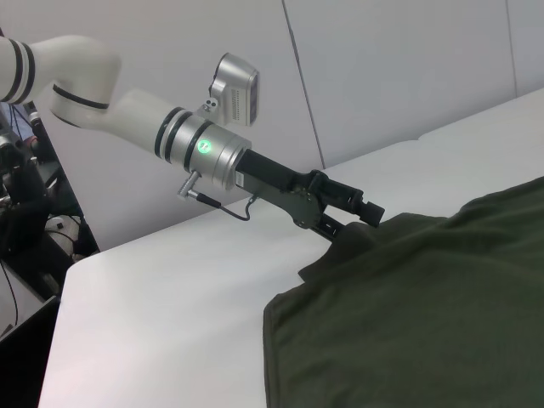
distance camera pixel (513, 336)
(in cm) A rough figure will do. 37
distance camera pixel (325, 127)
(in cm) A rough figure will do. 87
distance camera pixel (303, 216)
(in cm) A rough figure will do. 51
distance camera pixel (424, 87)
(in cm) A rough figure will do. 90
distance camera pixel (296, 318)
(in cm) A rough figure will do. 47
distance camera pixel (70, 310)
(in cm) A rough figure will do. 63
